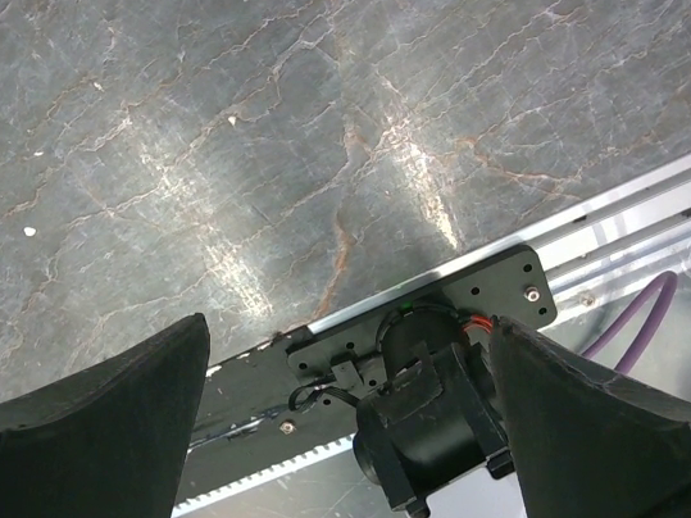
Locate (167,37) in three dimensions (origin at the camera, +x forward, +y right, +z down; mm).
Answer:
(291, -102, -126)

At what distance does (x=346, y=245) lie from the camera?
1.148 feet

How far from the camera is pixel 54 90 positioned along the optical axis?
0.30 metres

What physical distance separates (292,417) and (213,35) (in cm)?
28.2

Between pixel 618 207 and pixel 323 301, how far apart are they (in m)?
0.22

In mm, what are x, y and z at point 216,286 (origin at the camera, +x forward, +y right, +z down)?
(359, -92, 20)

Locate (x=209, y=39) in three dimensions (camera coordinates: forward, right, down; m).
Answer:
(0.292, -0.078, -0.126)

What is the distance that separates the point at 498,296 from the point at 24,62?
335 millimetres

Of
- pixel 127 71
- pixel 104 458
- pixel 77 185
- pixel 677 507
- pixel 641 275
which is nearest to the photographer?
pixel 677 507

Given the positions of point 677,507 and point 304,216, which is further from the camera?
point 304,216

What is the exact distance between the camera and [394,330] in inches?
13.96

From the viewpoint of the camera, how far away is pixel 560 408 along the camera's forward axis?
3.87 inches

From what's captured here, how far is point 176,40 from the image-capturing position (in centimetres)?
29.2

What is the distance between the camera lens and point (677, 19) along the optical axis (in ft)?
0.98

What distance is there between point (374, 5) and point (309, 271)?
0.567 ft

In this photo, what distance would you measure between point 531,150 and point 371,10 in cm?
13.4

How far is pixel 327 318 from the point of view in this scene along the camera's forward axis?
0.37 metres

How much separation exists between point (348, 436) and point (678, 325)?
0.28 meters

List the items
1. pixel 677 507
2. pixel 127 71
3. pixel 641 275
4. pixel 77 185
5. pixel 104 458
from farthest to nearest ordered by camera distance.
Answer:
1. pixel 641 275
2. pixel 77 185
3. pixel 127 71
4. pixel 104 458
5. pixel 677 507

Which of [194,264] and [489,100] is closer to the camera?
[489,100]

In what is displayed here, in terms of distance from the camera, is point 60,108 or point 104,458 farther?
point 60,108

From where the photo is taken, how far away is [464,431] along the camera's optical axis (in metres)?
0.23

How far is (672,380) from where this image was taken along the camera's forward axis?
1.349ft
